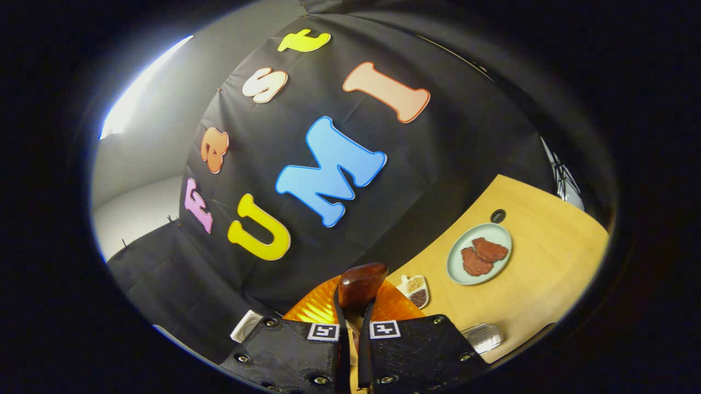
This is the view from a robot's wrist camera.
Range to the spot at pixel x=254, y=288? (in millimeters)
790
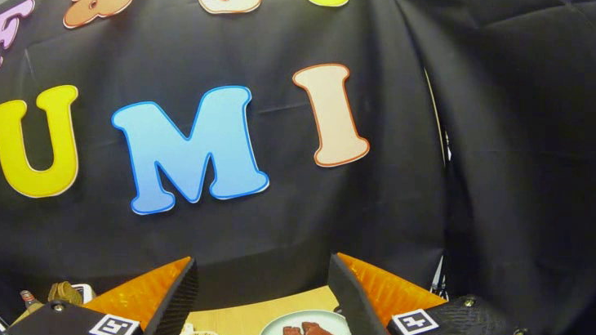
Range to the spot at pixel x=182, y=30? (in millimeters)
555
